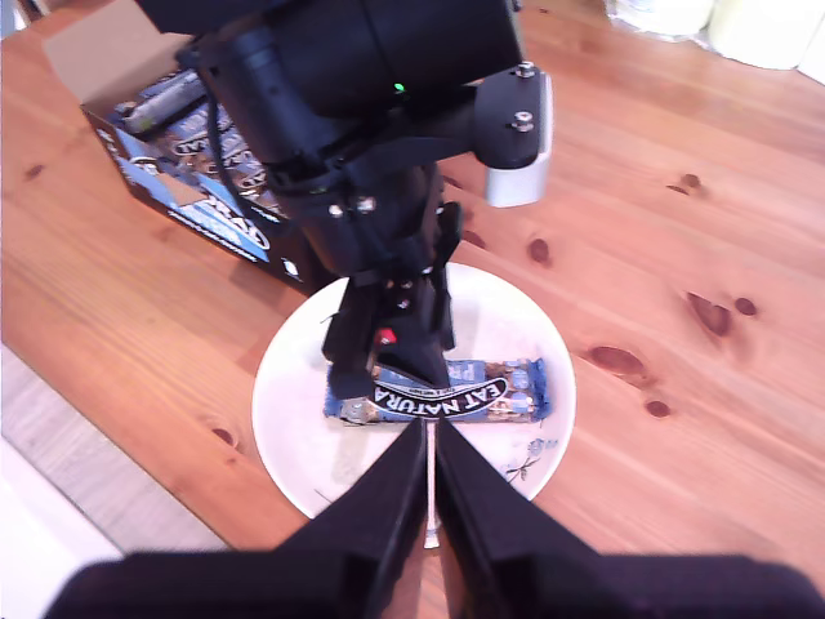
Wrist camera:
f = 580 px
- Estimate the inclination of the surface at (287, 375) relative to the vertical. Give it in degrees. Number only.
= 44
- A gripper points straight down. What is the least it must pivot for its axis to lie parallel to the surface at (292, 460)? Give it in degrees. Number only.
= 43
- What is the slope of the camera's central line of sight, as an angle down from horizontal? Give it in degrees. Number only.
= 54
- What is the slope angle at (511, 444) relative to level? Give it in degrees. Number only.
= 13
